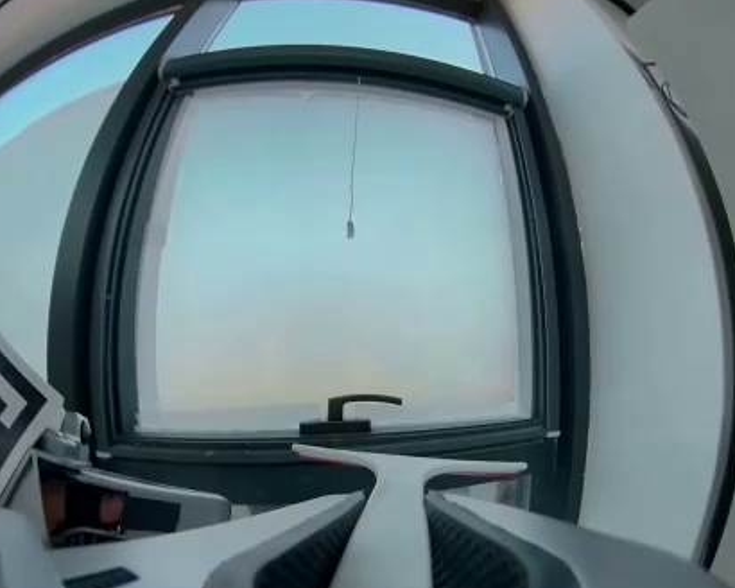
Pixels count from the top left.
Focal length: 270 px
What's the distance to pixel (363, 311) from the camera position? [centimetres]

49.8

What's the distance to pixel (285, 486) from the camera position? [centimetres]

34.8

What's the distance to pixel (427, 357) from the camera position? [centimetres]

48.9

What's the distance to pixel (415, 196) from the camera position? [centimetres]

57.2

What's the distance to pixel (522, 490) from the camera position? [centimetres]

41.6

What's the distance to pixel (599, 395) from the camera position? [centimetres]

36.7

